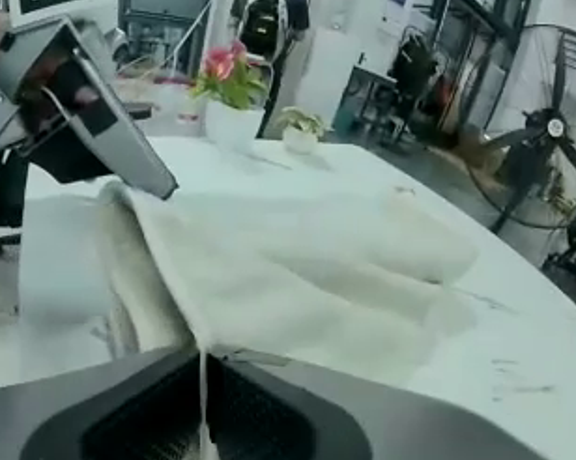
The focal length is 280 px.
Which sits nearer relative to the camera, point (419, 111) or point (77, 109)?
point (77, 109)

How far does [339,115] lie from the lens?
3037 millimetres

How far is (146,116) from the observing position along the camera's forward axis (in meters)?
0.563

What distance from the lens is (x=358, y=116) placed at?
366.1 cm

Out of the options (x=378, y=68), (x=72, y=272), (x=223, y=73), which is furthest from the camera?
(x=378, y=68)

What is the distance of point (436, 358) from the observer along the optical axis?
221 millimetres

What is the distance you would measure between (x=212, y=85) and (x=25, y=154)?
291 millimetres

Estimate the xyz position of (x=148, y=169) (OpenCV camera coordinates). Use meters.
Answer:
(-0.089, -0.040, 0.165)

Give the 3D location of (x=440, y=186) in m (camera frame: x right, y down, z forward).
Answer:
(1.538, -0.413, 2.811)

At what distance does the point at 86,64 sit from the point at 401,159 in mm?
3330

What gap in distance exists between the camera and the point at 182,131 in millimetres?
2468

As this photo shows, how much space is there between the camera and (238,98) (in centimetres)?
36.2

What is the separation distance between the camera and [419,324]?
0.245m

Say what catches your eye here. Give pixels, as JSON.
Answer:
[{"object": "towel", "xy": [337, 270]}]

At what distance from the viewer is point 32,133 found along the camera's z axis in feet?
0.427

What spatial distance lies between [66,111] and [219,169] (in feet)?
0.759

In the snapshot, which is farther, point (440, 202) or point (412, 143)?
point (412, 143)

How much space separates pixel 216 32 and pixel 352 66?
144.3 centimetres
